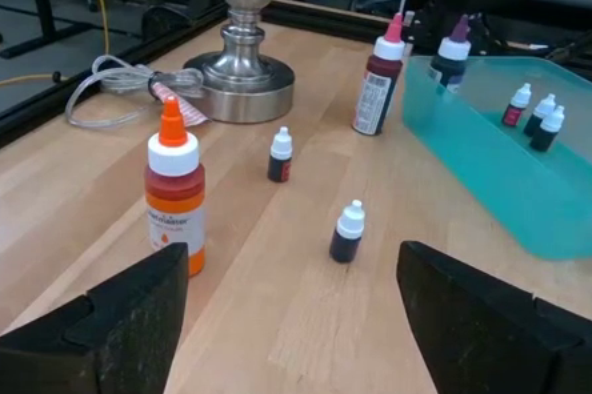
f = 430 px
If the pink-topped bottle at <386, 59> were pushed straight toward the tiny bottle at <283, 141>, which way would it move from the camera's view, right or left?
left
A speaker who always confuses left and right asks for 'the left one' of the pink-topped bottle at <386, 59> and the orange-topped bottle at <172, 171> in this picture. Which do they actually want, the orange-topped bottle at <172, 171> or the pink-topped bottle at <386, 59>?
the pink-topped bottle
Would pulling the orange-topped bottle at <172, 171> toward the tiny bottle at <283, 141> mean dragging it to the right in the image?
yes
If the screen darkens row by row starting at the bottom, which of the tiny bottle at <283, 141> or the pink-topped bottle at <386, 59> goes dark first?
the tiny bottle
With view-space z negative in front of the camera, would the tiny bottle at <283, 141> or the orange-topped bottle at <172, 171> have a z of greater magnitude? Answer the orange-topped bottle at <172, 171> or the tiny bottle at <283, 141>.
the tiny bottle
Comparing closeness to the camera, which of these claims is a mistake: the orange-topped bottle at <172, 171> is nearer or the pink-topped bottle at <386, 59> is nearer?
the pink-topped bottle is nearer
